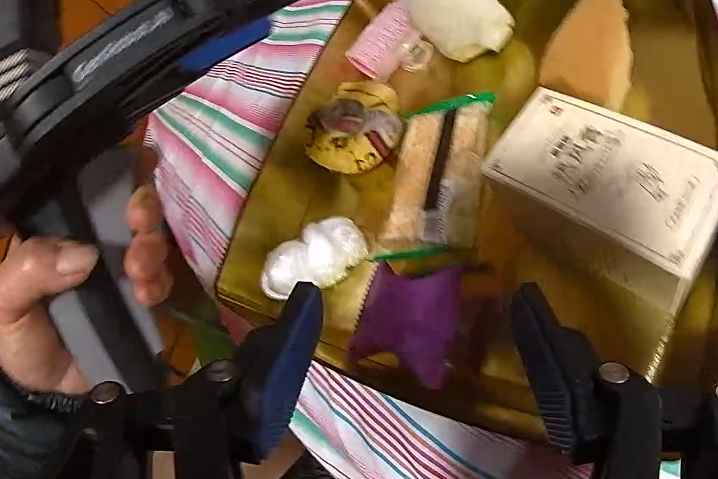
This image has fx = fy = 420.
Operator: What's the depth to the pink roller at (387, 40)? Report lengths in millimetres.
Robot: 306 mm
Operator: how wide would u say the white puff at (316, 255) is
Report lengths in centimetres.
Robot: 3.5 cm
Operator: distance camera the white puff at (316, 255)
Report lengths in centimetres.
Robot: 23.4 cm
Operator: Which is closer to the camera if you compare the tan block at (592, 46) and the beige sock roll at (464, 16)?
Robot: The tan block
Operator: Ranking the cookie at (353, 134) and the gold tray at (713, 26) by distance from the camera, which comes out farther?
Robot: The cookie
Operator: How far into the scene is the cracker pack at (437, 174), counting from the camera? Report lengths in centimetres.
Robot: 21.7 cm
